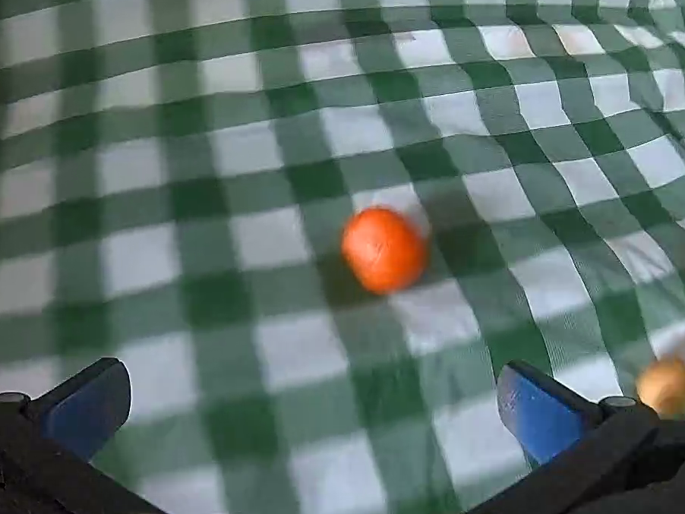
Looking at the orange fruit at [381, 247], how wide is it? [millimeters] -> Approx. 31 millimetres
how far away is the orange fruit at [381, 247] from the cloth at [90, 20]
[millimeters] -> Approx. 230 millimetres
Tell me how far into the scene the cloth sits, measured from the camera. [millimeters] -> Approx. 311 millimetres
